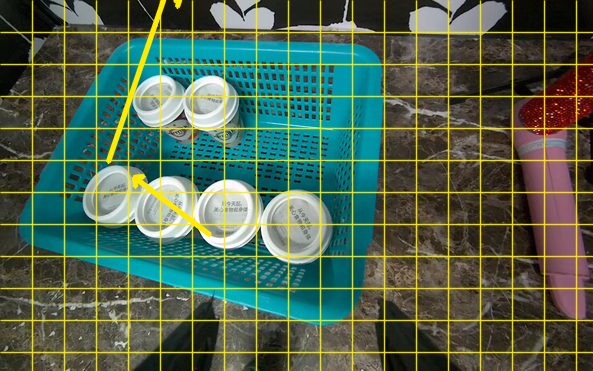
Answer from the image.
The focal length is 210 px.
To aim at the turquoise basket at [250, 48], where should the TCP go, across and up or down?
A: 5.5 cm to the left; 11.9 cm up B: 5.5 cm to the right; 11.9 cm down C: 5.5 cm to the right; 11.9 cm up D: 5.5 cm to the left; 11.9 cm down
A
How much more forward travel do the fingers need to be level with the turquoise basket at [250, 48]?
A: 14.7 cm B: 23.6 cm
B
